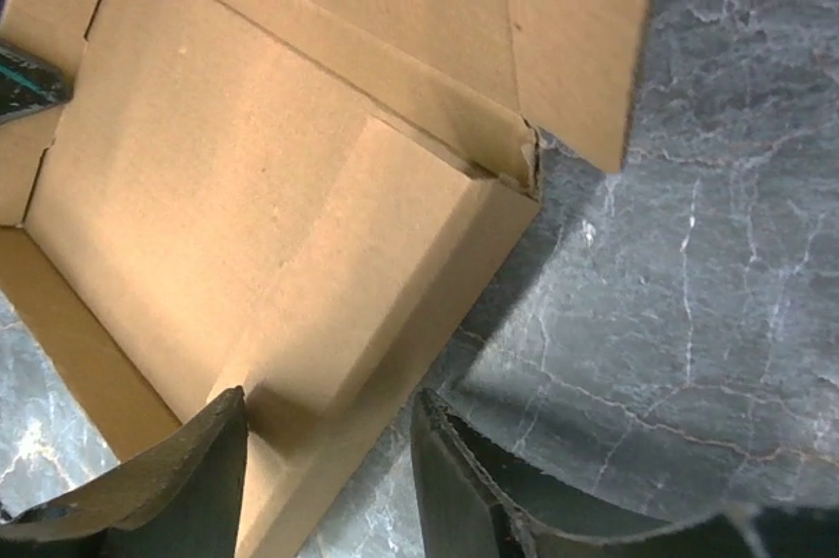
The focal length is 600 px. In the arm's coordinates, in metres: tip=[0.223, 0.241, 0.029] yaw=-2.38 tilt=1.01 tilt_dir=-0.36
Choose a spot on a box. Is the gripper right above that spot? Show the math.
Box: pixel (241, 224)
Spot straight below the gripper: (327, 400)
Gap right in the image ≈ -0.048 m
Gap up in the image ≈ 0.051 m
Image right, in the arm's axes = (cos(yaw), sin(yaw)) = (cos(-2.38), sin(-2.38)) = (-0.724, -0.690)
Image up, in the arm's axes = (-sin(yaw), cos(yaw)) = (0.690, -0.724)
Move = gap right * image right + gap up * image up = -0.048 * (-0.724, -0.690) + 0.051 * (0.690, -0.724) = (0.070, -0.004) m
Target = tip + move = (0.223, 0.241) + (0.070, -0.004) = (0.293, 0.237) m
Distance to move = sqrt(0.070^2 + (-0.004)^2) = 0.070 m
Lined up (within 0.02 m)? 0.070 >= 0.02, so no
